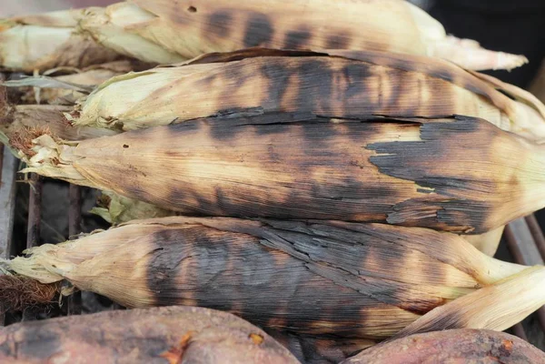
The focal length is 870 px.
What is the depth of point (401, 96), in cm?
40.7
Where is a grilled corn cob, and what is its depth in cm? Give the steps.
Pixel: (285, 271)
Endpoints: (13, 260), (540, 286)
Size in pixels = √((540 - 13)² + (286 - 260)²) = 528 px
True size ≈ 24.0 cm
Distance from the camera = focal length × true size / size in pixels = 870 × 24.0 / 528 = 39.5 cm
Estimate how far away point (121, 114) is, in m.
0.420
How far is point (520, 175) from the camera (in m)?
0.409
